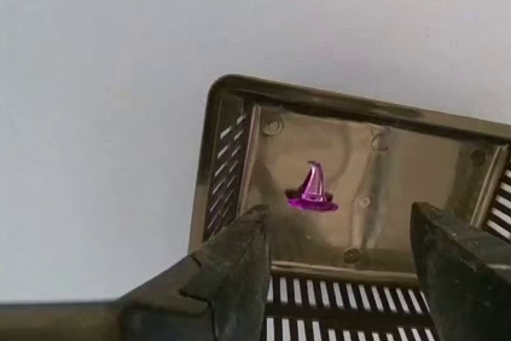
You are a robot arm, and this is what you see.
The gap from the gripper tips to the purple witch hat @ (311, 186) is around 7.4 centimetres.
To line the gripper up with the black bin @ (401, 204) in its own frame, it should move 3.7 centimetres to the right and 3.1 centimetres down.
